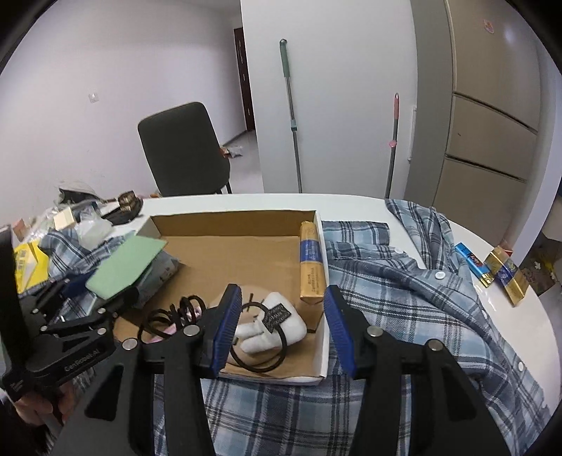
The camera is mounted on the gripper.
Estimate the camera's range to the plaid shirt at pixel (397,287). Approximately 0.185 meters
What's nearer the camera in this picture, the shallow cardboard box at pixel (245,224) or the white table at pixel (351,201)? The shallow cardboard box
Estimate how far from the lens the small white plush toy at pixel (274,336) is. Approximately 0.139 meters
Which of the dark chair at pixel (183,150) and the gold-and-blue packet at pixel (311,266) is the camera farther from? The dark chair
Along the viewing direction, how far away is the point at (355,344)? Approximately 0.069 meters
How far away from the viewer does the point at (352,394) sit? Approximately 0.124 meters
Estimate depth: the point at (212,183). Approximately 1.119 meters
i need the depth for the point at (323,399) Approximately 0.132 meters
